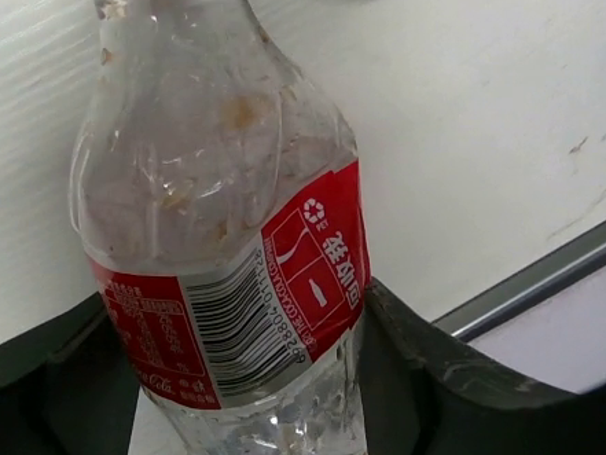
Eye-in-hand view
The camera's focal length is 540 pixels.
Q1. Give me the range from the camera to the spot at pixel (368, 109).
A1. around 17.1 cm

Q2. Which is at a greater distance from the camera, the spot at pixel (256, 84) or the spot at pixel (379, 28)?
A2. the spot at pixel (379, 28)

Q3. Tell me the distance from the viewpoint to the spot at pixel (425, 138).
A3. around 18.4 cm

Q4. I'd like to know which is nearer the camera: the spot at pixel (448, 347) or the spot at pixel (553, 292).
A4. the spot at pixel (448, 347)

